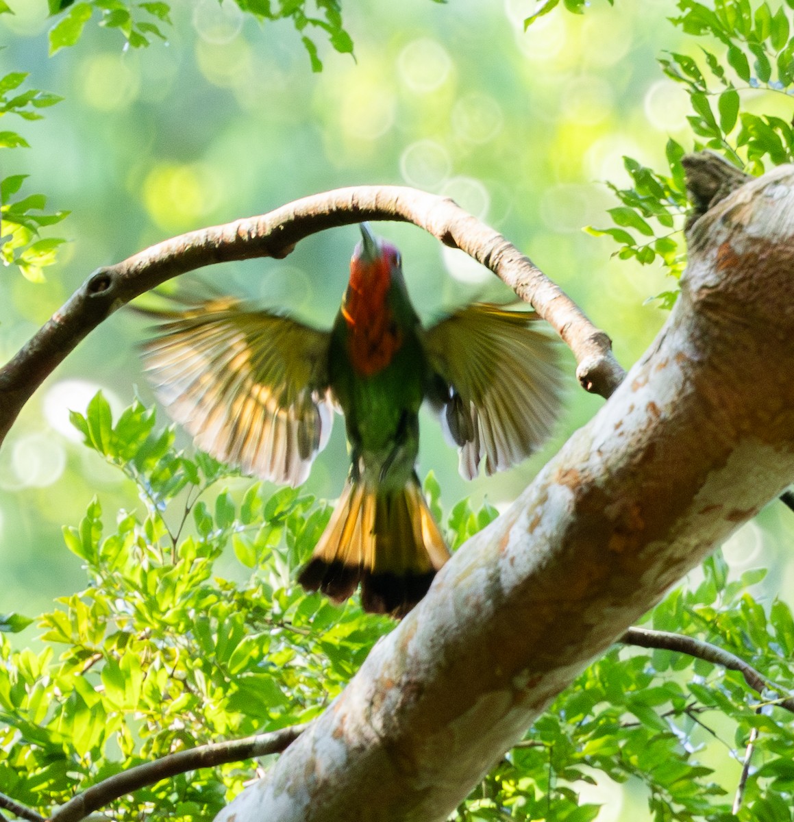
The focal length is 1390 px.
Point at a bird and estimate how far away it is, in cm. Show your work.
Location: (379, 403)
Edge pixels: (146, 370), (544, 440)
Size in the image = √((544 − 146)² + (440 − 370)²) = 404 px
Actual size ≈ 32.0 cm
Depth = focal length × actual size ÷ size in the image = 1390 × 32.0 ÷ 404 = 110.1 cm
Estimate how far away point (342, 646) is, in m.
0.955
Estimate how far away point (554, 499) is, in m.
0.662
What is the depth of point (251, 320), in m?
1.090
